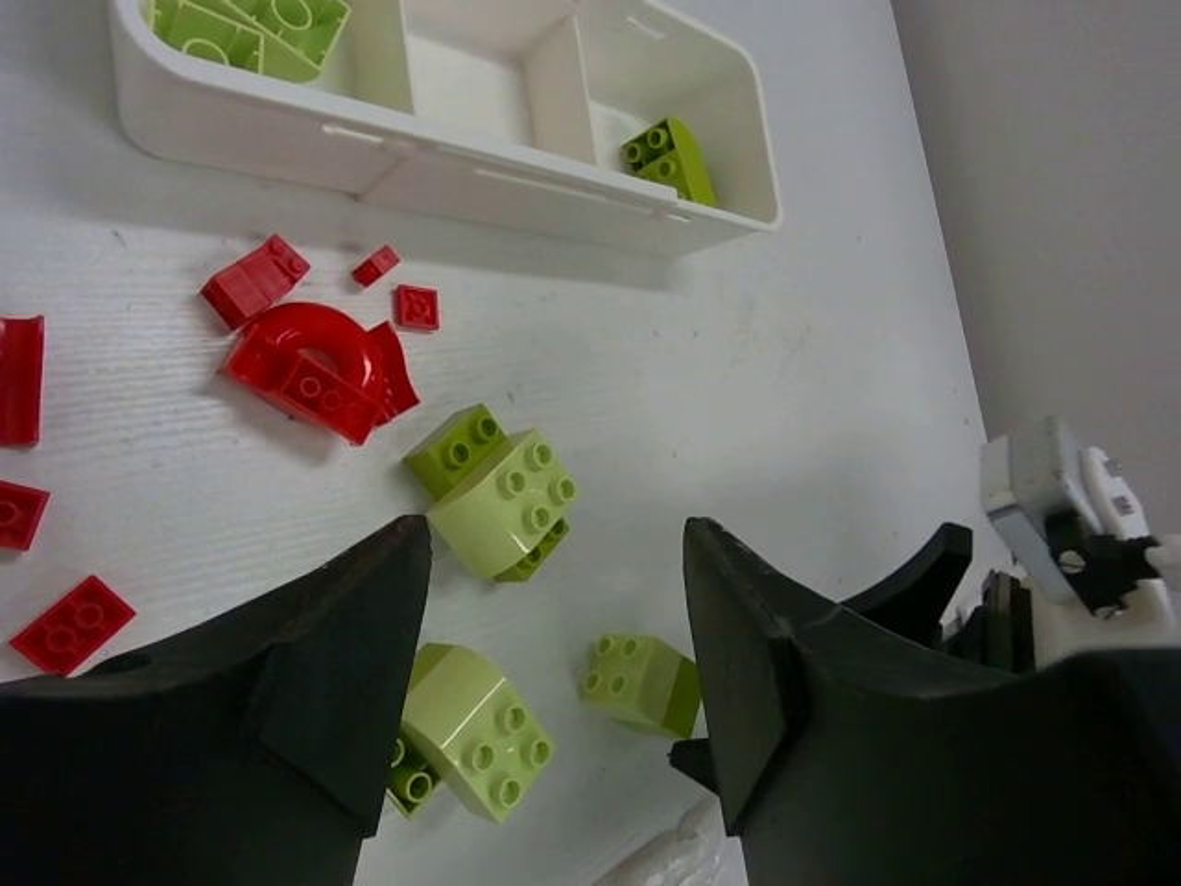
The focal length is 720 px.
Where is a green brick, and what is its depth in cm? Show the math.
Location: (502, 508)
Opposite edges: (455, 551), (556, 461)
Span in pixels = √((556 − 455)² + (551 − 461)²) = 135 px
Actual span ≈ 4.9 cm
Distance from the camera = focal length × actual span ÷ span in pixels = 720 × 4.9 ÷ 135 = 26.1 cm
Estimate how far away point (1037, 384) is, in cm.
67.2
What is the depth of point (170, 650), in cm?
8.0
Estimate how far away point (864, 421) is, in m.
0.516
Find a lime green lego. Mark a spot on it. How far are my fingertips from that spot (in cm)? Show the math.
Where the fingertips would meet: pixel (566, 531), depth ≈ 14.9 cm
Lime green lego: pixel (469, 434), depth ≈ 26.8 cm
Forward = object depth − fingertip depth = 26.8 − 14.9 = 11.9 cm
Right of the fingertips ≈ -4.0 cm
Down from the fingertips ≈ -2.3 cm
Straight-line distance = √(forward² + right² + down²) = √(11.9² + (-4.0)² + (-2.3)²) = 12.8 cm
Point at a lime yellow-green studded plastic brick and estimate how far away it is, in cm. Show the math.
Location: (465, 718)
Opposite edges: (428, 763), (513, 689)
Span in pixels = √((513 − 428)² + (763 − 689)²) = 113 px
Actual span ≈ 3.5 cm
Distance from the camera = focal length × actual span ÷ span in pixels = 720 × 3.5 ÷ 113 = 22.3 cm
